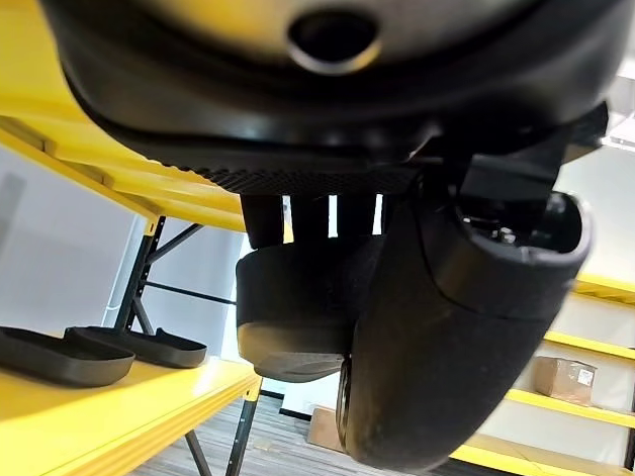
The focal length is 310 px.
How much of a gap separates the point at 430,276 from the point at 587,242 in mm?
33

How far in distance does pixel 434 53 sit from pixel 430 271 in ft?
0.139

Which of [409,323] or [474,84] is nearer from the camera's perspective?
[474,84]

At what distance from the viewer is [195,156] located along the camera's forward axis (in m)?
0.067

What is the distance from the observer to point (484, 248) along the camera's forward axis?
2.33 inches

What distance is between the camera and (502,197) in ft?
0.202

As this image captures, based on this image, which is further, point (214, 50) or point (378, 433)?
point (378, 433)

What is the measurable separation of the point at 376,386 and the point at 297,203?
73mm

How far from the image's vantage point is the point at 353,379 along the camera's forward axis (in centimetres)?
9.7

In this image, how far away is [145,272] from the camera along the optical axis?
981mm

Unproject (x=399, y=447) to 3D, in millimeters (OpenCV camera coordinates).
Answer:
(26, 65, 91)

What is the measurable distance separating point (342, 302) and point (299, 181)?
0.047 m

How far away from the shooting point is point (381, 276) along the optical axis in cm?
8.3

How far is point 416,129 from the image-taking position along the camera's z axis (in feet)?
0.194

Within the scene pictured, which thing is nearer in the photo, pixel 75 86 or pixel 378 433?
pixel 75 86

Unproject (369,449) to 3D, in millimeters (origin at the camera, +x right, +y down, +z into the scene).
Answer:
(17, 70, 97)

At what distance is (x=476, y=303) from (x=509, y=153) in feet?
0.103

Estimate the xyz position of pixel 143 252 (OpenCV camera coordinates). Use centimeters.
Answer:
(-53.8, 4.6, 97.9)

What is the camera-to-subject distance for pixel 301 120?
0.058 meters

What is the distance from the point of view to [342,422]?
107mm

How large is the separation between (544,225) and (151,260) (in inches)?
42.76
